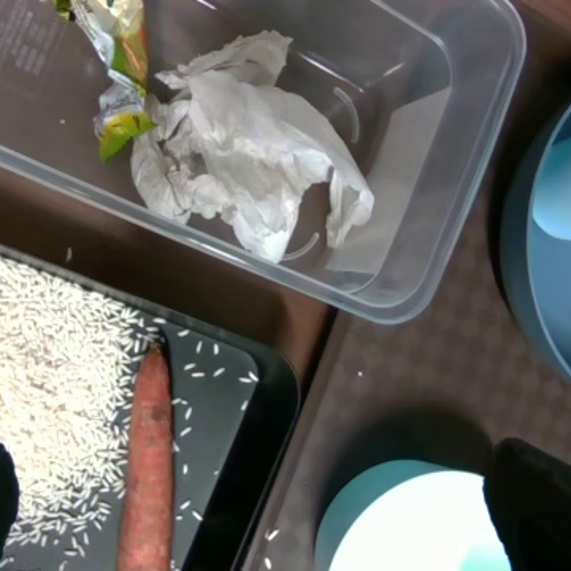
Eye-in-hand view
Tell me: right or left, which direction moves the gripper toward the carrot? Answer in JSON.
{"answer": "left"}
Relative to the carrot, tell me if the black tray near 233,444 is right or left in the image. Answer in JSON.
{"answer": "right"}
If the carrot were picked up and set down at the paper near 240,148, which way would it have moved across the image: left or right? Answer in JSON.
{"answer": "right"}
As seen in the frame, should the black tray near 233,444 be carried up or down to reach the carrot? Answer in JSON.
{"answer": "down"}
